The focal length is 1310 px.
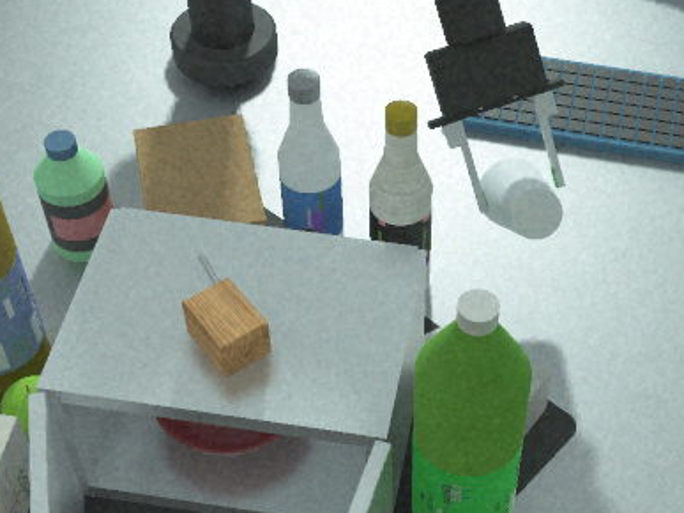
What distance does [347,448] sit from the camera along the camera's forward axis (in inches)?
46.52

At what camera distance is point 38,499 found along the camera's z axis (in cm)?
98.9

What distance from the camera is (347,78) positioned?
153.6 centimetres

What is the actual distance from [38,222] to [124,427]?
298 millimetres

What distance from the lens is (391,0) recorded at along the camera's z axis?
1627 mm

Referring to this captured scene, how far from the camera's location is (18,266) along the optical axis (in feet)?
3.835

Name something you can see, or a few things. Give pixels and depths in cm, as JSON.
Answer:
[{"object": "cup", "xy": [520, 199], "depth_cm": 117.2}, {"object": "keyboard", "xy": [615, 114], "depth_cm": 146.3}]

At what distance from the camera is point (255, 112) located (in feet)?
4.928

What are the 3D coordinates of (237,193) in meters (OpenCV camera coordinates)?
(-0.101, -0.061, 1.285)

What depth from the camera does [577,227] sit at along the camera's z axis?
1.374 metres

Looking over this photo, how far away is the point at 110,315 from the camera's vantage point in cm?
110.3

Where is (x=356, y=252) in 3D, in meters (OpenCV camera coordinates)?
(0.013, -0.004, 1.141)
